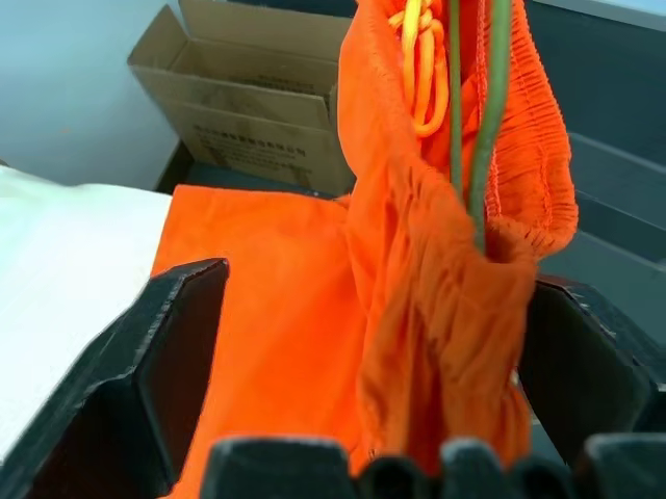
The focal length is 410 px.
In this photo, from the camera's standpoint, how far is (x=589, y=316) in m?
0.070

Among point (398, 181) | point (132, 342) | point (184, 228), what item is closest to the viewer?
point (132, 342)

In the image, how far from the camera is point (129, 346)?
0.063 meters

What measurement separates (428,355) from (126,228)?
1.072 ft

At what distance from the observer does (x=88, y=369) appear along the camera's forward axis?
60 mm

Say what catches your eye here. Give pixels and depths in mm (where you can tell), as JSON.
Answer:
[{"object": "cardboard box", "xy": [260, 93]}, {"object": "wire hanger", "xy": [489, 114]}, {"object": "gathered waistband", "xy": [449, 260], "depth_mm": 73}]

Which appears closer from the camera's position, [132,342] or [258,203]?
[132,342]

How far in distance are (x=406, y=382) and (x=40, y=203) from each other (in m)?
0.403

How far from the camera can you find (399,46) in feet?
0.384

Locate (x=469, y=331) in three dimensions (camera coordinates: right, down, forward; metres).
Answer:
(0.026, 0.015, 0.073)

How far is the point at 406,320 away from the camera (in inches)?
3.14

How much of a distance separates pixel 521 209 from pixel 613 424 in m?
0.054

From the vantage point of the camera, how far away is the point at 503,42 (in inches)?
3.20

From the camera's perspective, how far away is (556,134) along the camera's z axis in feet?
0.342

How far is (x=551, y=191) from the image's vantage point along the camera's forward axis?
10.2cm

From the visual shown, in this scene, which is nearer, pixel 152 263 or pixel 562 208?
pixel 562 208

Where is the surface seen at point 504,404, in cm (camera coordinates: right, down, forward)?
(3.3, 2.9, 7.5)

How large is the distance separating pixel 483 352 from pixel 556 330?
0.015m
